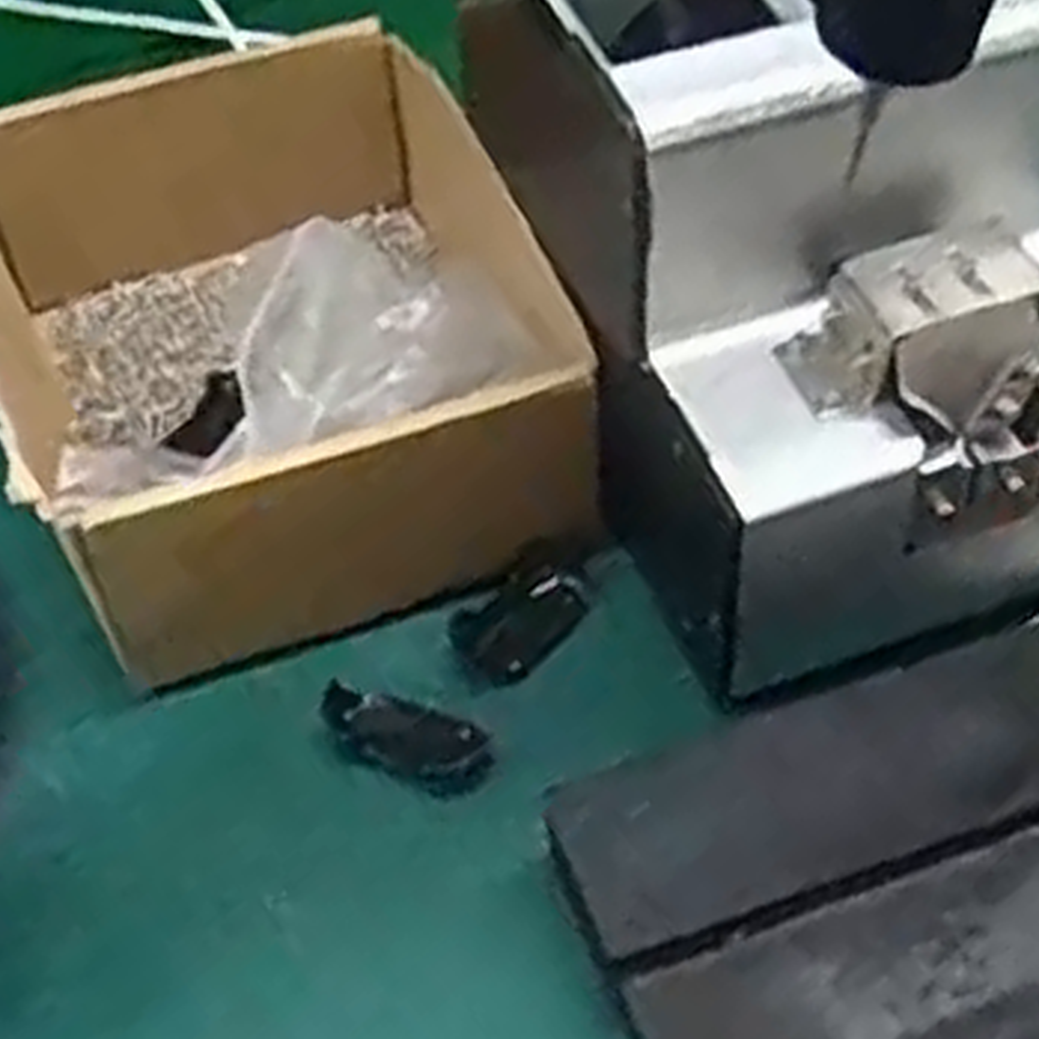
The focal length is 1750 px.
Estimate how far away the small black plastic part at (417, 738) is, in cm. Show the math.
Edges: (319, 706), (490, 773)
Physical size ~ 4.8 cm
Size in pixels = sqrt((490 - 319)**2 + (773 - 706)**2) = 184 px
Depth = focal length * physical size / size in pixels = 1750 * 4.8 / 184 = 45.7 cm
